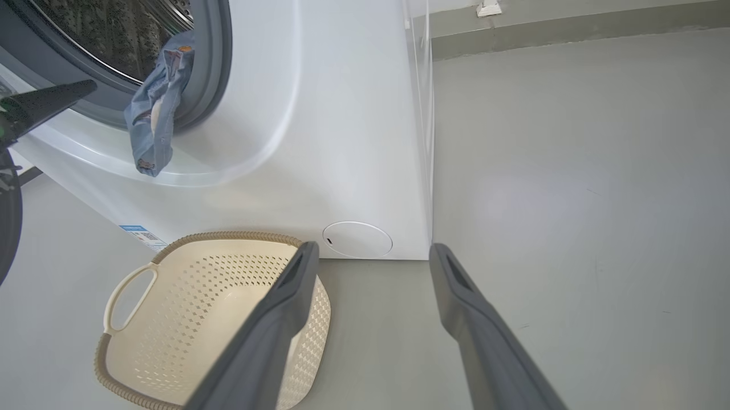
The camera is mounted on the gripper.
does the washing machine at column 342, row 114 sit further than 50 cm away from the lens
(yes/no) No.
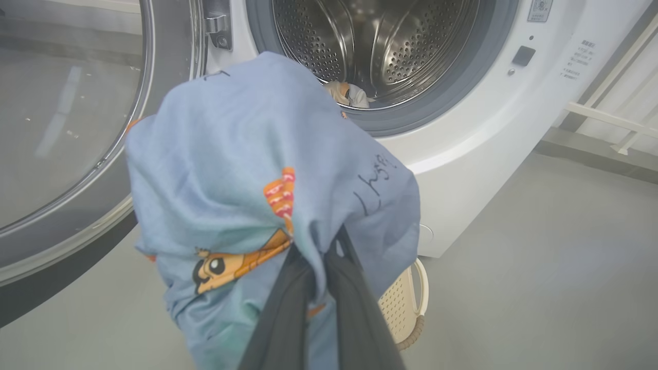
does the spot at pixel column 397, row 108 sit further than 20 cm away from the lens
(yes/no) Yes.
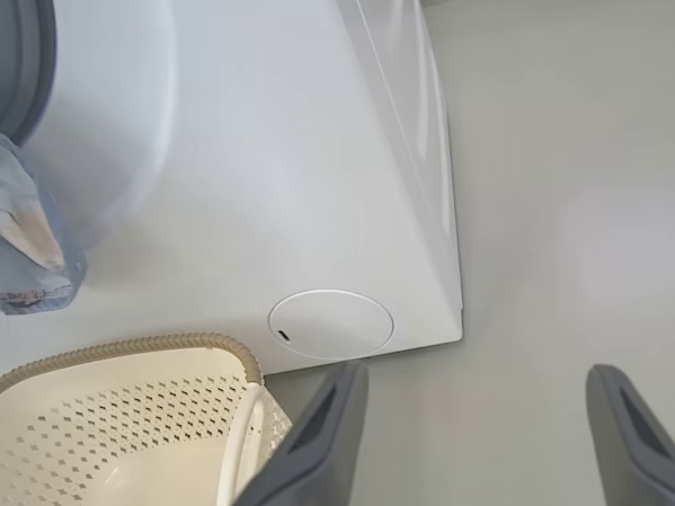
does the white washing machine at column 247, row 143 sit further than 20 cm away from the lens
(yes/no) Yes.
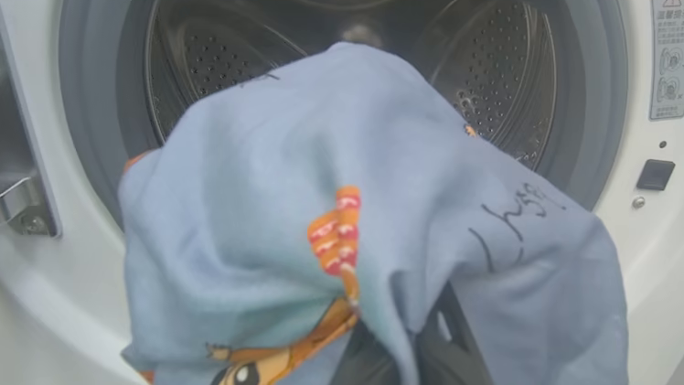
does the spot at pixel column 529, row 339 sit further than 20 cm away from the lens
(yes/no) No.
